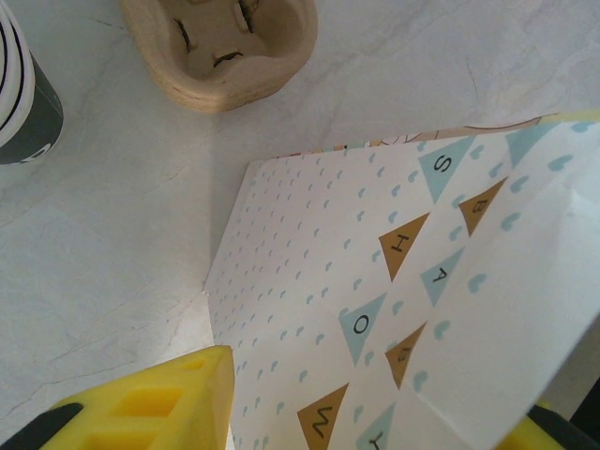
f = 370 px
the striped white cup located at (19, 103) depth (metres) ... 0.15
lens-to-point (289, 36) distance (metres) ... 0.23
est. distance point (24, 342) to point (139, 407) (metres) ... 0.25
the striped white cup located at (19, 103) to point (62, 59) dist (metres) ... 0.12
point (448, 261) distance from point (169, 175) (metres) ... 0.24
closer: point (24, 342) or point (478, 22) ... point (24, 342)
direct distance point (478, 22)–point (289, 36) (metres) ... 0.24
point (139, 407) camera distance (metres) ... 0.07
